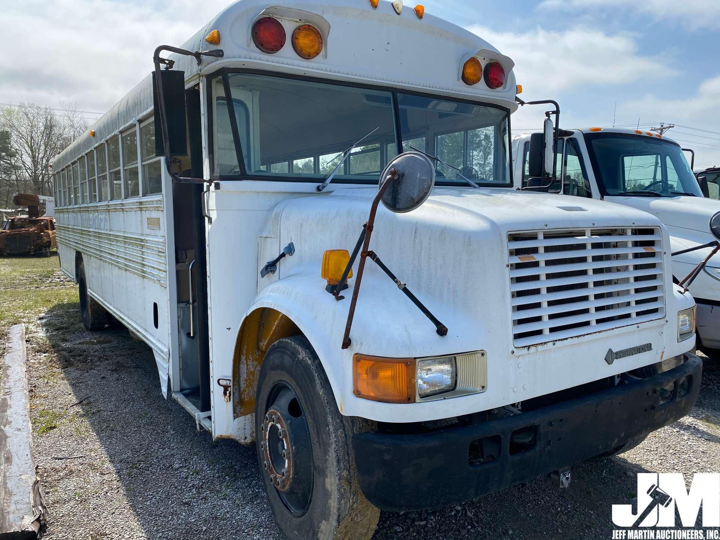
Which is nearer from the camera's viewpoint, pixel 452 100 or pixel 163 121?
pixel 163 121

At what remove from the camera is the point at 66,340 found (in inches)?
260

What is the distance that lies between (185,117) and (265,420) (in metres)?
1.62

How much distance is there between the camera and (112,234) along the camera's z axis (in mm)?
5074

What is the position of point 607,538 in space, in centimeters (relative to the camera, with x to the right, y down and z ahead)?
(118, 128, 255)

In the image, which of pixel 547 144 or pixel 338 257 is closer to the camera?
pixel 338 257

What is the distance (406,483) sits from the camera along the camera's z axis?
1.83m

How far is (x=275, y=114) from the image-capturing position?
2.92 meters

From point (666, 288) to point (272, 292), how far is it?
71.9 inches

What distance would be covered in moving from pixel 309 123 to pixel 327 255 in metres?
1.14

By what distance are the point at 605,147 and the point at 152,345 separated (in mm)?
4956

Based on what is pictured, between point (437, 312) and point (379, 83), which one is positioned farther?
point (379, 83)

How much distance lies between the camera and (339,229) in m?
2.40

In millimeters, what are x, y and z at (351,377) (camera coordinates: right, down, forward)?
(-29, 383, 1895)

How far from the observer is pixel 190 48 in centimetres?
299

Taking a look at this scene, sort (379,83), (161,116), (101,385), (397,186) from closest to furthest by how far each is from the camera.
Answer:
(397,186), (161,116), (379,83), (101,385)

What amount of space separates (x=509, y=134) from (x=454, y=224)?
191 cm

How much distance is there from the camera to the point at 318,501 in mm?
2131

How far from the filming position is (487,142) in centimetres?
360

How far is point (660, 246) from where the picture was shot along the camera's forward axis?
8.04ft

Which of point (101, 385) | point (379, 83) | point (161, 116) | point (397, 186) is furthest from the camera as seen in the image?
point (101, 385)

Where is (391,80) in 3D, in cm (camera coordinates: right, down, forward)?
(18, -110, 311)

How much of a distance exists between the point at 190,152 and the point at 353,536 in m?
2.27
